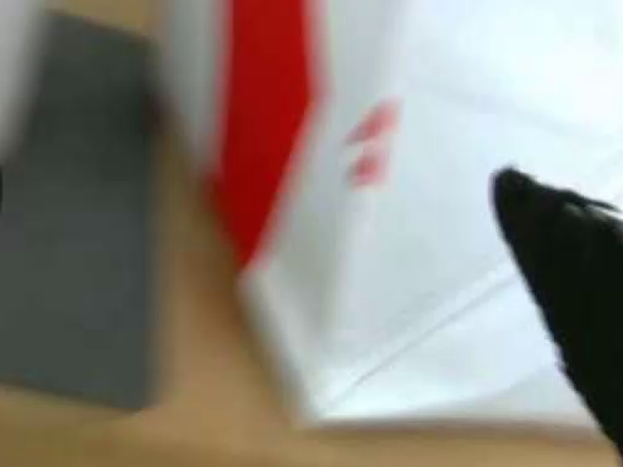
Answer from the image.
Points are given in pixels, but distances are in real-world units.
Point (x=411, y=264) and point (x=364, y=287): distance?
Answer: 1.7 cm
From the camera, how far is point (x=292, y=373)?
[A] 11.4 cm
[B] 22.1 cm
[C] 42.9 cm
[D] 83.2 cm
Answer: B
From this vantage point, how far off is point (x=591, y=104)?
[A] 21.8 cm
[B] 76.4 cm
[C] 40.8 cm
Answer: A
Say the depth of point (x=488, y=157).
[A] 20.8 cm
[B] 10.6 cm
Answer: A
